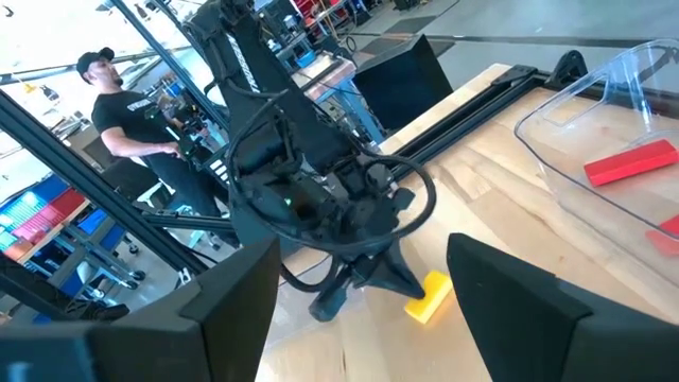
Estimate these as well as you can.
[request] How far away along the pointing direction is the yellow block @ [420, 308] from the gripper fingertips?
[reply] Roughly 9.3 in.
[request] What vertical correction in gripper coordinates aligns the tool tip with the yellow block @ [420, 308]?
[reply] Down by 8.7 in.
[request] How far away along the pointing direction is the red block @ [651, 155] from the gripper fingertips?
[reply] Roughly 10.2 in.
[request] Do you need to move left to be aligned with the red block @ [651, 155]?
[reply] No.
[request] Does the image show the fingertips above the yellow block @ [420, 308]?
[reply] Yes.
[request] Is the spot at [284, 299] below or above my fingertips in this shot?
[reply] Below.
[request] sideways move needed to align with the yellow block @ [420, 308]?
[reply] Right by 3.4 in.
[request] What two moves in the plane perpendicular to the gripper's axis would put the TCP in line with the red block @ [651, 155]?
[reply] Right by 12.7 in, down by 1.5 in.
